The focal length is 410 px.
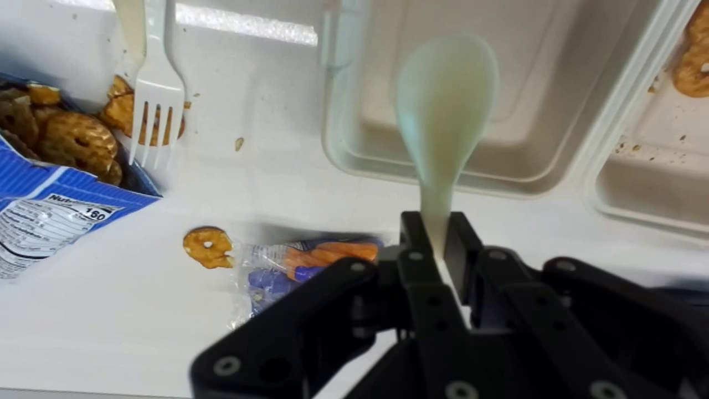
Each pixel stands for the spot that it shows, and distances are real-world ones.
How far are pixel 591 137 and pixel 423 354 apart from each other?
0.629ft

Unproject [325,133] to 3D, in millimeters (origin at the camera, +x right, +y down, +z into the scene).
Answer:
(-17, -36, 221)

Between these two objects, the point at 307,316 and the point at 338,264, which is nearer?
the point at 307,316

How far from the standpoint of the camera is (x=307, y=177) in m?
0.275

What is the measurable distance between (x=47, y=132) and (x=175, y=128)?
0.070 m

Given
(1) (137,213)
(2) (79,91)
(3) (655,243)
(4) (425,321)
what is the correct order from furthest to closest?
(3) (655,243), (1) (137,213), (2) (79,91), (4) (425,321)

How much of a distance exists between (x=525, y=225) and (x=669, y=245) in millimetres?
121

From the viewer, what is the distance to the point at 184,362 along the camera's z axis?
0.406m

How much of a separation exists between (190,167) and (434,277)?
20.8 cm

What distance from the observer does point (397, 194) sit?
0.284m

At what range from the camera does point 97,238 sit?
30.5 cm

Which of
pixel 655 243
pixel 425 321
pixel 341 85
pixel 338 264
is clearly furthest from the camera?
pixel 655 243

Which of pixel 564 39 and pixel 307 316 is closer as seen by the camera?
pixel 307 316

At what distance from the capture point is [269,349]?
8.8cm

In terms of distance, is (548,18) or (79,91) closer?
(548,18)

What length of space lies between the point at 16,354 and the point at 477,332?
18.96 inches

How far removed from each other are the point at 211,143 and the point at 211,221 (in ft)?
0.215

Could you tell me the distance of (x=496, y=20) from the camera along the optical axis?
214 mm

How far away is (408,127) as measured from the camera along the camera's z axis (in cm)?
16.1

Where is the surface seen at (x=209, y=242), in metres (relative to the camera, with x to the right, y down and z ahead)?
(-0.112, 0.031, 0.307)

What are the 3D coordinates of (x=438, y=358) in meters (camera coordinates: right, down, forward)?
(0.015, 0.030, 0.077)

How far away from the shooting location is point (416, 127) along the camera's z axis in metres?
0.159

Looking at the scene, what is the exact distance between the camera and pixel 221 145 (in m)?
0.259
